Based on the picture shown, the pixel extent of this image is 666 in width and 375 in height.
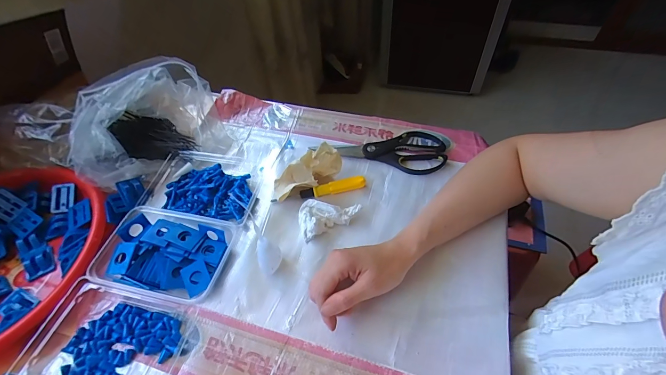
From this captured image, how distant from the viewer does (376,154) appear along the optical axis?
53.6 cm

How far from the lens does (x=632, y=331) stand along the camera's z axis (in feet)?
0.834

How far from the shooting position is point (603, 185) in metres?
0.328

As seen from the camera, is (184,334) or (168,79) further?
(168,79)

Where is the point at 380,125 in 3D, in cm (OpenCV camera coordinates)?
(8.7, -11.5, 59.3)

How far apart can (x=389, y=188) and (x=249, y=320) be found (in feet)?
0.892

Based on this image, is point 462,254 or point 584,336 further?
point 462,254

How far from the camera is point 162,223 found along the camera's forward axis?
0.455 m

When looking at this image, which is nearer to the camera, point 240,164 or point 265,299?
point 265,299

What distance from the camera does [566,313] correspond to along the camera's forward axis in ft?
1.050

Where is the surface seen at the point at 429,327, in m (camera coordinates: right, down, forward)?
(0.112, 0.164, 0.374)

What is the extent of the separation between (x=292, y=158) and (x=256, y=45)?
115.1 cm

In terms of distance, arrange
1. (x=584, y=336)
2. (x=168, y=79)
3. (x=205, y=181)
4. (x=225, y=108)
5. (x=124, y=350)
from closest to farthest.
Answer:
1. (x=584, y=336)
2. (x=124, y=350)
3. (x=205, y=181)
4. (x=168, y=79)
5. (x=225, y=108)

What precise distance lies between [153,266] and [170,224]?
6.3 centimetres

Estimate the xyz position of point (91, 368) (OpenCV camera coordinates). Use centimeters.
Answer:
(-27.2, 20.4, 36.1)

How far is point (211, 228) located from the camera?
44.8 cm

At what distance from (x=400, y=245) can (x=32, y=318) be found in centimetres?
44.8

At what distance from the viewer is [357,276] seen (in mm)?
360

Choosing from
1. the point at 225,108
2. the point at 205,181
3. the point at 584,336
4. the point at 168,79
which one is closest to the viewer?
the point at 584,336

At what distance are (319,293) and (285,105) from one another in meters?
0.412

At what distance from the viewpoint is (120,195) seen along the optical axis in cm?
49.5

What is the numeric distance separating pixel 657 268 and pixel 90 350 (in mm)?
557

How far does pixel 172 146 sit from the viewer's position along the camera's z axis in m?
0.540
